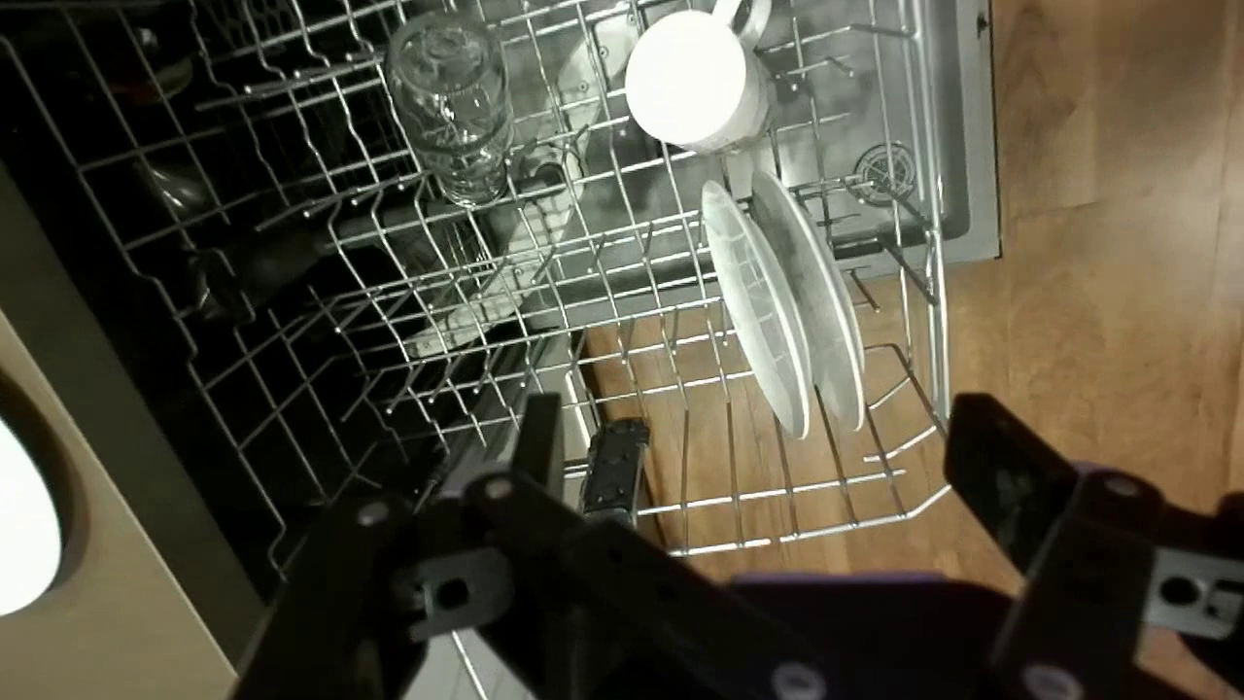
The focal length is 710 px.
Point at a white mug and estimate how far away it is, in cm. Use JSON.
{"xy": [690, 84], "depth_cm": 44.9}
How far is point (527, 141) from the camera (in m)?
0.598
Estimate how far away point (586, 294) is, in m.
0.657
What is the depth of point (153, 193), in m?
0.535
